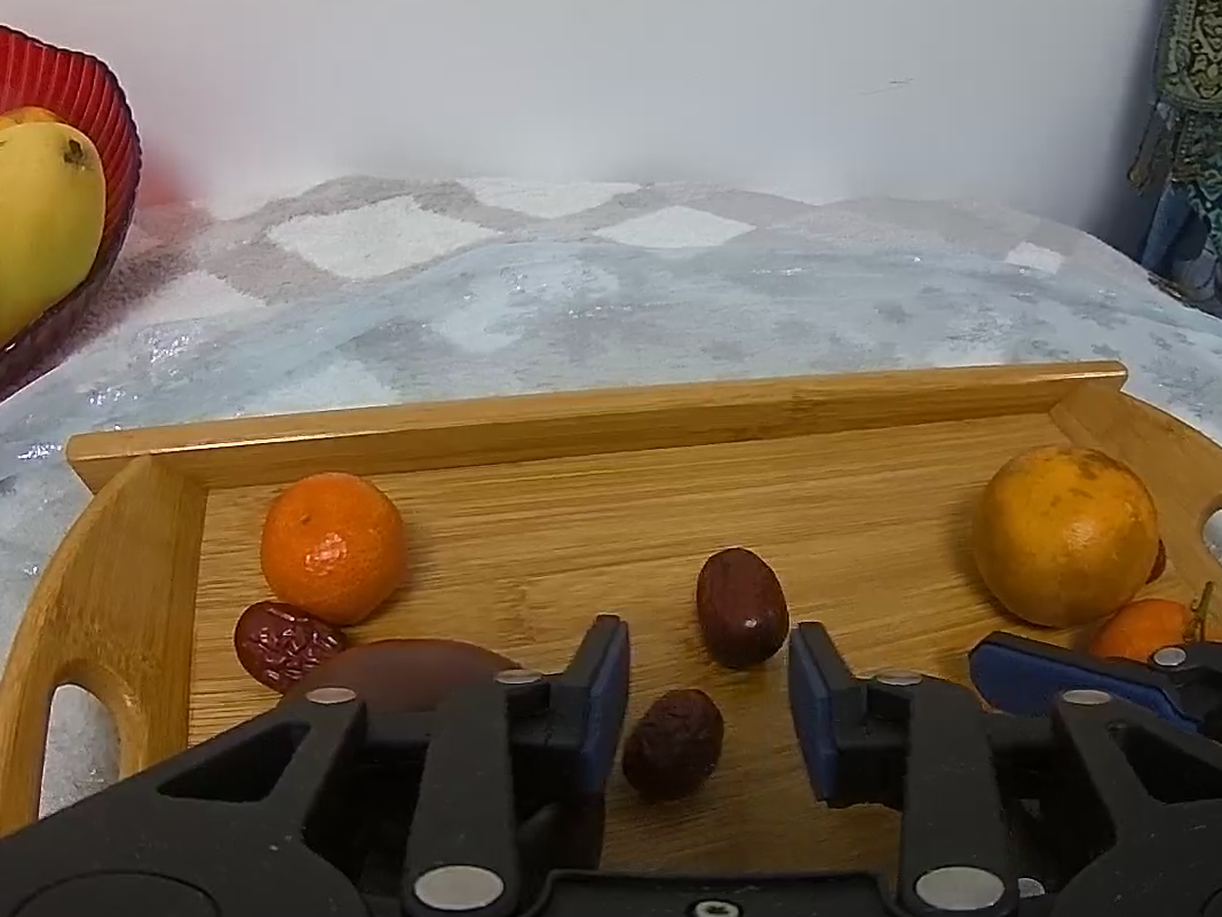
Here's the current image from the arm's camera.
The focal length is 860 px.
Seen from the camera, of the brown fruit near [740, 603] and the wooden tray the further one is the wooden tray.
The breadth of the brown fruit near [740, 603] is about 2.2 cm.
